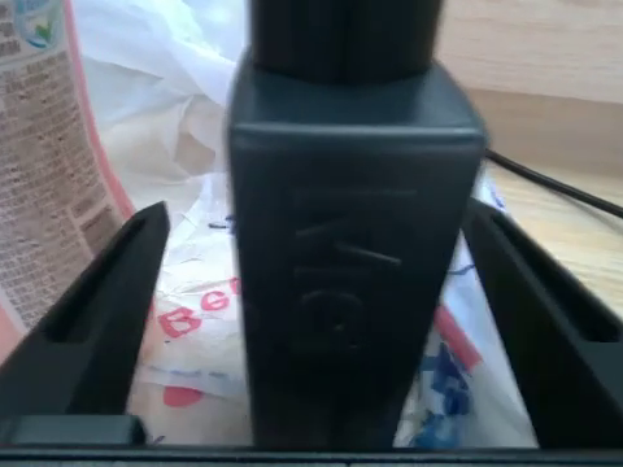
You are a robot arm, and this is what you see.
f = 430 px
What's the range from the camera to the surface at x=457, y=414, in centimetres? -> 10.2 centimetres.
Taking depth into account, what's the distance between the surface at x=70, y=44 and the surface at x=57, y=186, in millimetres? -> 29 millimetres.
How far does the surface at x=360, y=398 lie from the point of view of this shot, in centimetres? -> 8.5 centimetres.
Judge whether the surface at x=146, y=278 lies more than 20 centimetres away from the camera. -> No.
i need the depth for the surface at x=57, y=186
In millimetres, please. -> 85 millimetres.
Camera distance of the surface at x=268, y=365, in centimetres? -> 7.7 centimetres.
